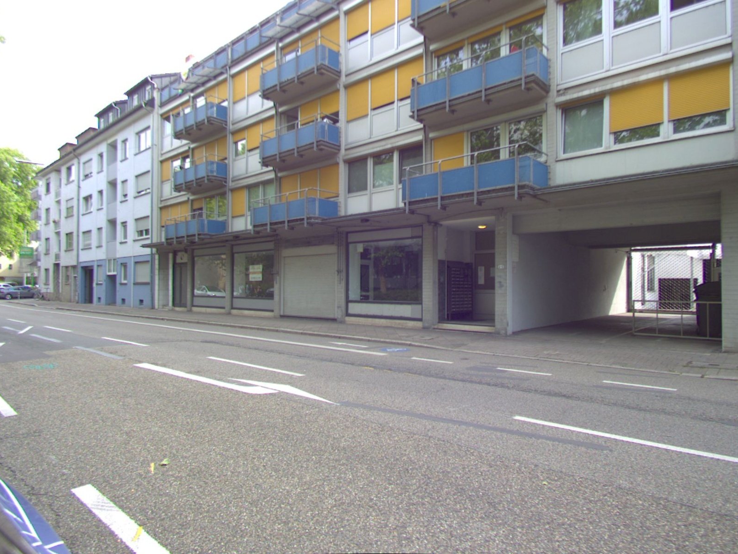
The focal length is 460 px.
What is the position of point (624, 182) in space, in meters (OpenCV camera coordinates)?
(5.63, -2.02, 9.97)

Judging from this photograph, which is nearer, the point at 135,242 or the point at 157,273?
the point at 157,273

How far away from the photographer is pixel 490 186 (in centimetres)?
1163

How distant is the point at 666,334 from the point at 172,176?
23318 mm

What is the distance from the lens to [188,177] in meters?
23.8

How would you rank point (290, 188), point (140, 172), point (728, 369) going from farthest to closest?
point (140, 172) → point (290, 188) → point (728, 369)

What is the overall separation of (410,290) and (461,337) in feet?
47.3

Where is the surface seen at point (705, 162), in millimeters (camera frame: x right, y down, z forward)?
(7235, -2388, 9664)

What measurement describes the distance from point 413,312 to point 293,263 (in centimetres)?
665

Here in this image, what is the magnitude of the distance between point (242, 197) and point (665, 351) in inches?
721

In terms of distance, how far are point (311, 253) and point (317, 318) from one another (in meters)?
2.54

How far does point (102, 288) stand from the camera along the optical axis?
34805 millimetres

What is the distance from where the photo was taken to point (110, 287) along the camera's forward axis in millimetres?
34699

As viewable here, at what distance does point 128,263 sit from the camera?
31300 mm

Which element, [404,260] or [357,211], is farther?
[404,260]

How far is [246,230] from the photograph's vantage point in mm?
20037

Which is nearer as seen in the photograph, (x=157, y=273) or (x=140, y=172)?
(x=157, y=273)

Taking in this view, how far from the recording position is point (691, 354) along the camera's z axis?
31.1 ft

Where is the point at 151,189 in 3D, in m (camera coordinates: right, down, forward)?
(-13.50, -5.32, 28.99)

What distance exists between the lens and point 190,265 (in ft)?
83.4

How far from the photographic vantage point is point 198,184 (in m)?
23.1

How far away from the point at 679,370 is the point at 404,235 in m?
9.00

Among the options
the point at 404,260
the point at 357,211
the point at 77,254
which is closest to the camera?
the point at 357,211
